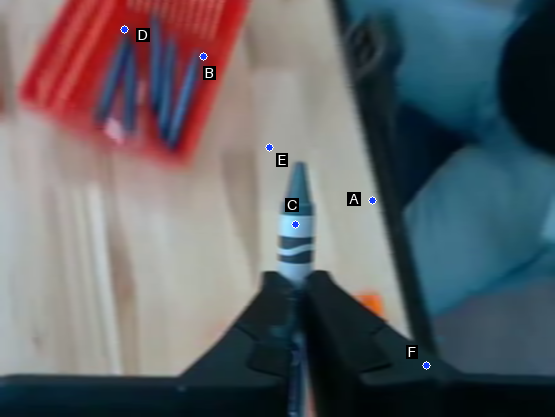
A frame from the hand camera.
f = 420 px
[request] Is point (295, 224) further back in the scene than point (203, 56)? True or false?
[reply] False.
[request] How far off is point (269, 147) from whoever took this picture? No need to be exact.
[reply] 36 centimeters.
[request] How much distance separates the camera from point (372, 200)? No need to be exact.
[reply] 38 centimeters.
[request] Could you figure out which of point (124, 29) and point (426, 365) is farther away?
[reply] Point (124, 29).
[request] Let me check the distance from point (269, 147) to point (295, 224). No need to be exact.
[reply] 27 centimeters.
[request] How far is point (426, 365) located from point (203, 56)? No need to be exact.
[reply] 34 centimeters.
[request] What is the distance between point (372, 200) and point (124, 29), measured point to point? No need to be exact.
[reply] 25 centimeters.
